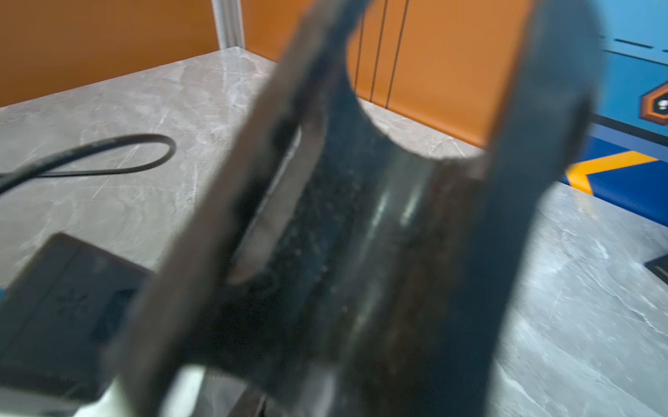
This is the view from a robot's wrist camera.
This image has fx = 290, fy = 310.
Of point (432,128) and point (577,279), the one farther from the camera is point (432,128).
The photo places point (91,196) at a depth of 0.31 m.
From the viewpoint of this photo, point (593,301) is 0.27 m away.
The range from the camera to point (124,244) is 0.27 m.
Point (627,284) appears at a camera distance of 0.29 m.
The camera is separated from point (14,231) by 0.27 m.
